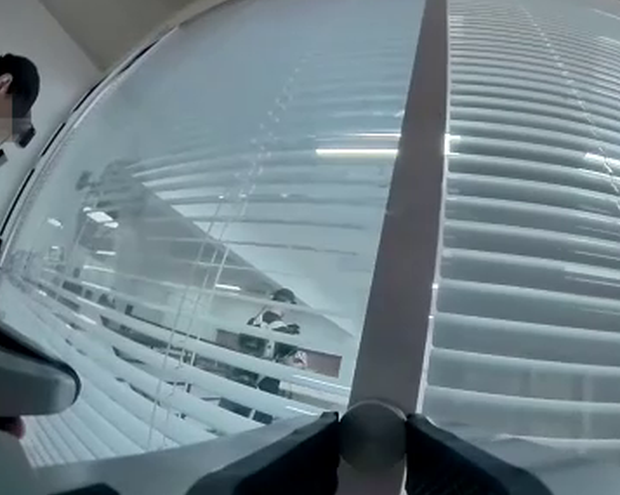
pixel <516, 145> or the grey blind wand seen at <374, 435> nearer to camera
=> The grey blind wand seen at <374, 435>.
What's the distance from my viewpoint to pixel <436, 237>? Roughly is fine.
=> 129 mm.
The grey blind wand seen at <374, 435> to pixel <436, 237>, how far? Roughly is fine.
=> 105 mm.
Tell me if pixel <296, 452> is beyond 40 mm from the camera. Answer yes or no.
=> Yes.
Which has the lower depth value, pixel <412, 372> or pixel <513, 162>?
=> Pixel <412, 372>.
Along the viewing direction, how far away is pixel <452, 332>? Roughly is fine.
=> 113 mm.
